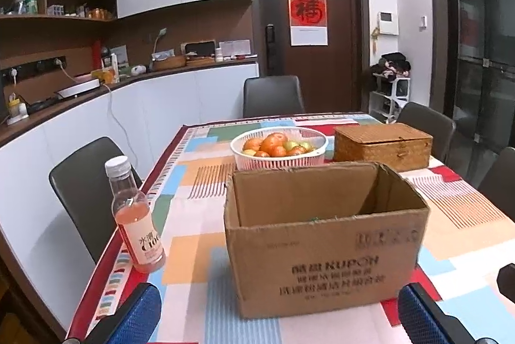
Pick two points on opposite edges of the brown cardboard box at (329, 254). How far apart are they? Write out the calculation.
Physical span ≈ 20.2 cm
Opposite edges: (322, 166), (334, 308)
Span in the image = √((334 - 322)² + (308 - 166)²) = 143 px
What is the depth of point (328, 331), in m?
0.342
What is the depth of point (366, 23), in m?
2.039
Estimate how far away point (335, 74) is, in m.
2.430
